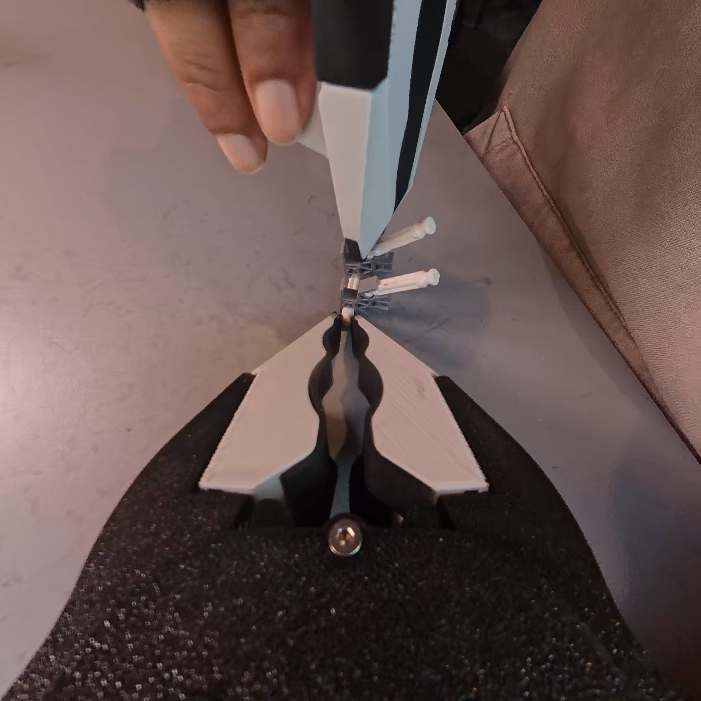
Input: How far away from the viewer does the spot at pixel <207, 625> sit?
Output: roughly 4.2cm
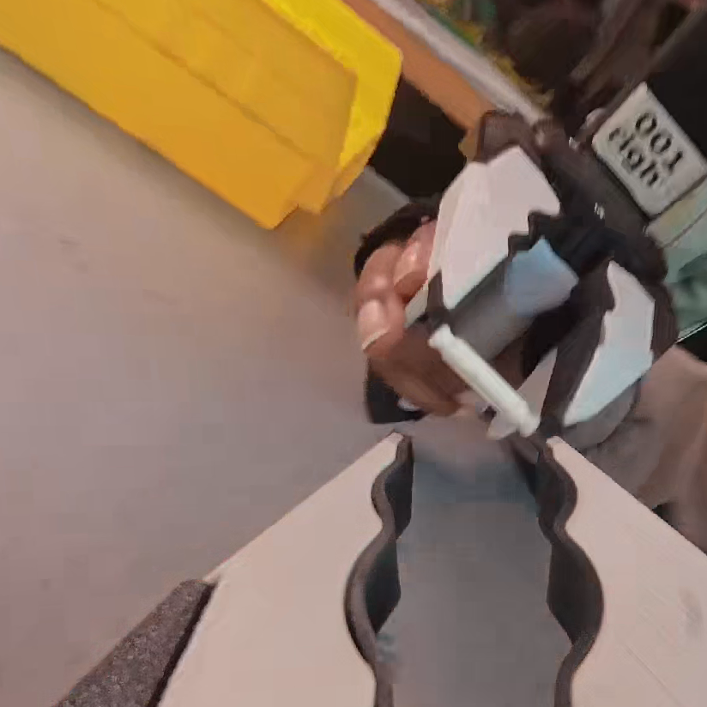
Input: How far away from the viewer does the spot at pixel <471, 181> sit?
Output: roughly 20.6cm
